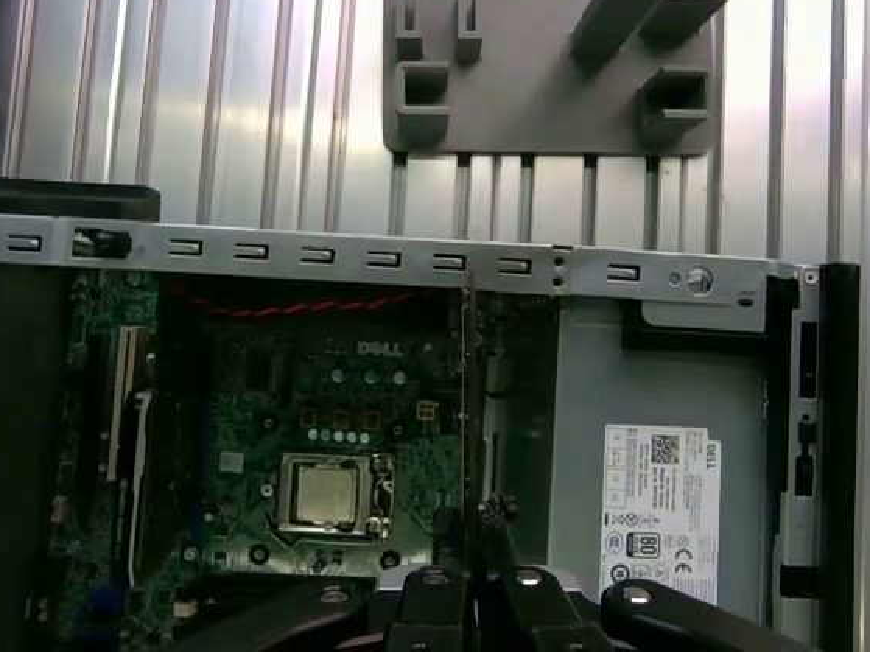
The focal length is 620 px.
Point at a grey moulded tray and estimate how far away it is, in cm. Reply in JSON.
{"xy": [537, 21], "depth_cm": 38.4}
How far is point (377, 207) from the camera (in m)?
0.379
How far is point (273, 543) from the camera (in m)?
0.352
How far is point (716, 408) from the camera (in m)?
0.223
